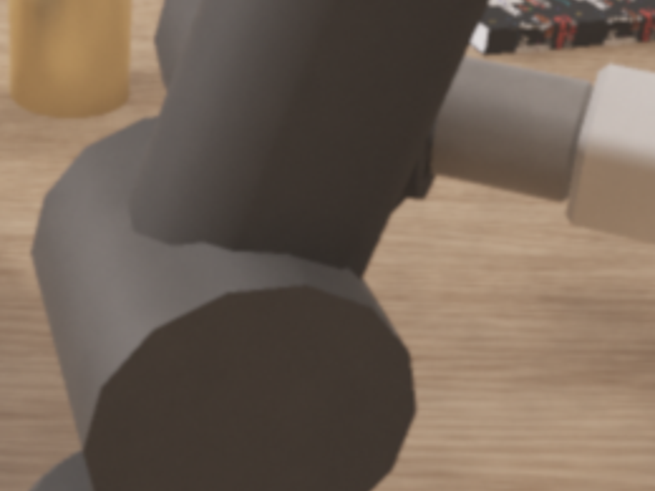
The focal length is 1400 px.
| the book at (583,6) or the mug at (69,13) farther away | the book |
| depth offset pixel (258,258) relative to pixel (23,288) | -0.295 m |
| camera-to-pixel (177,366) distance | 0.398 m |
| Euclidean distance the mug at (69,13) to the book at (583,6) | 0.425 m |
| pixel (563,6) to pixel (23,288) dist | 0.536 m |
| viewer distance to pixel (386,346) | 0.418 m |
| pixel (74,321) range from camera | 0.427 m |
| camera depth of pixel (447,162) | 0.604 m |
